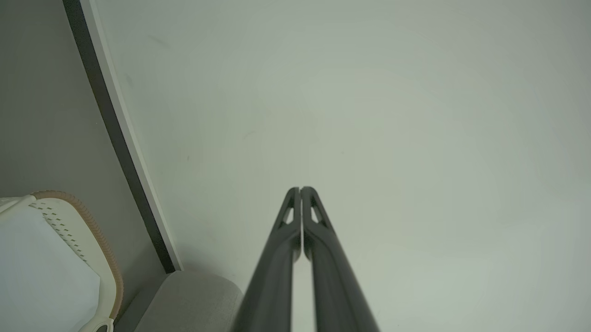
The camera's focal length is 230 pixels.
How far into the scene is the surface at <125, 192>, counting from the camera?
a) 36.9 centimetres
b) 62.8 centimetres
b) 62.8 centimetres
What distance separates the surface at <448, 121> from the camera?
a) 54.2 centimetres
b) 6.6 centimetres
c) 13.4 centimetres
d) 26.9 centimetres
a) 54.2 centimetres
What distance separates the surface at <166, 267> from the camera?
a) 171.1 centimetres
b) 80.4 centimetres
b) 80.4 centimetres
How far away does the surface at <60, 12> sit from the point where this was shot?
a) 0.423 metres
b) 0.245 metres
a) 0.423 metres
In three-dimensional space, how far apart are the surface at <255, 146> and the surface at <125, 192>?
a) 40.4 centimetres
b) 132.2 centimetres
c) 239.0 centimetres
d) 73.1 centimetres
a) 40.4 centimetres
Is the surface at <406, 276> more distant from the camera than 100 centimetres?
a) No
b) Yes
a) No
